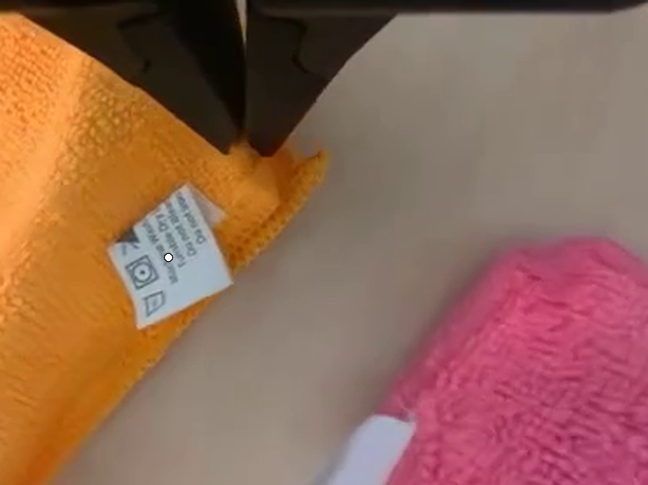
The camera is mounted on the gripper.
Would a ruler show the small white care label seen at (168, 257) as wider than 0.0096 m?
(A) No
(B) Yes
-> B
